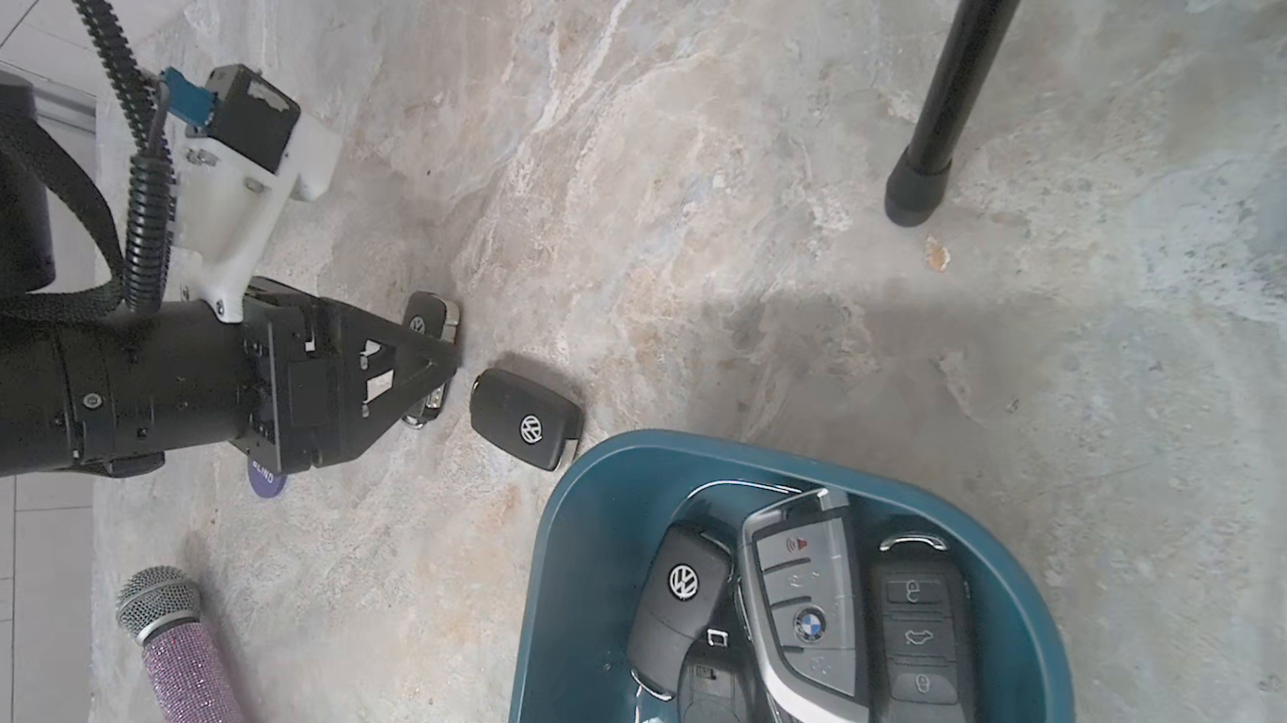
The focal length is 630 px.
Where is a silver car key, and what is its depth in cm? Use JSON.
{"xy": [796, 552], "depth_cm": 22.0}
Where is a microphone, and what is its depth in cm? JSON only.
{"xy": [156, 603], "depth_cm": 47.5}
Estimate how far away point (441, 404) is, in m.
0.365
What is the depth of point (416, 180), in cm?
38.3
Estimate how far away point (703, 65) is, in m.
0.278
